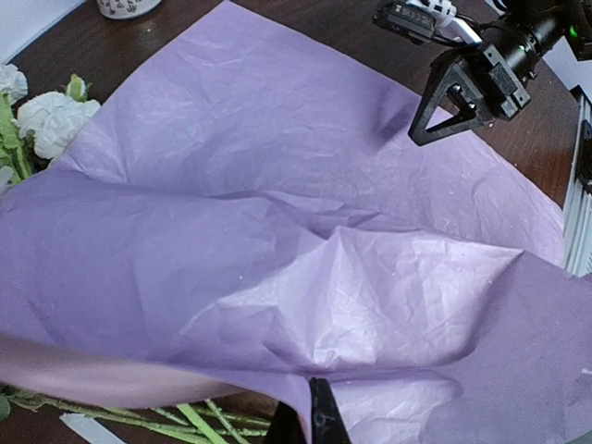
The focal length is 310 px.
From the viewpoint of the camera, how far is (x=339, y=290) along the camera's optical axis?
192mm

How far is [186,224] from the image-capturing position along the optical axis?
6.24 inches

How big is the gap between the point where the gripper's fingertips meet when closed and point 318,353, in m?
0.095

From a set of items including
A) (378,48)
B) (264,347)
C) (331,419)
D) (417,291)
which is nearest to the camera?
(331,419)

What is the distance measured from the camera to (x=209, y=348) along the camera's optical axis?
0.521ft

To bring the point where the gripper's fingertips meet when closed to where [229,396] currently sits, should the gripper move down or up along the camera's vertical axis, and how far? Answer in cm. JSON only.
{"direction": "down", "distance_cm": 8.2}

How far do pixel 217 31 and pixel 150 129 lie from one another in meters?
0.147

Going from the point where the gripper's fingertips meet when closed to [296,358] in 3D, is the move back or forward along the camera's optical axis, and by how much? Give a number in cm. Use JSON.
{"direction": "forward", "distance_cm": 8.6}

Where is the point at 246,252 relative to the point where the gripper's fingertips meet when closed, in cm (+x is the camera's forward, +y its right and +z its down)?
(7.7, -3.3, -4.1)

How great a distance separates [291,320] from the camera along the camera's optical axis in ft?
0.586

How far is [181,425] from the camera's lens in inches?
7.30

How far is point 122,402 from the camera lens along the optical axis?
5.26 inches

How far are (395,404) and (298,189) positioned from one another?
0.198 meters

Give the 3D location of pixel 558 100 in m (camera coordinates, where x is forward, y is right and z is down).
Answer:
(0.442, 0.510, -0.263)

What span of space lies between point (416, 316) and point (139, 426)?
0.246 meters

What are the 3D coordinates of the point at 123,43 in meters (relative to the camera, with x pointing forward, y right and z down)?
(0.268, -0.205, -0.214)

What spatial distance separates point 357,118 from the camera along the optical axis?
0.305 m

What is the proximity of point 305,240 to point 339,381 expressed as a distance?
0.100 m

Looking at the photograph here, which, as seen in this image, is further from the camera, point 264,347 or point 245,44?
point 245,44

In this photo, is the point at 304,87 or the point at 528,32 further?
the point at 304,87

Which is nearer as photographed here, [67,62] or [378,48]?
[67,62]

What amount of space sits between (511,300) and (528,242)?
12.3 centimetres

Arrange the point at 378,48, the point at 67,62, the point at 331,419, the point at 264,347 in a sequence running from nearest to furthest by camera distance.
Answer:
the point at 331,419 < the point at 264,347 < the point at 67,62 < the point at 378,48

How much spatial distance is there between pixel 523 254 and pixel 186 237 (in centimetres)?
32.3

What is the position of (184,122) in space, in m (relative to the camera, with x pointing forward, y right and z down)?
(0.264, -0.111, -0.102)

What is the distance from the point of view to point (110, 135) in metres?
0.206

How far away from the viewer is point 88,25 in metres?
0.263
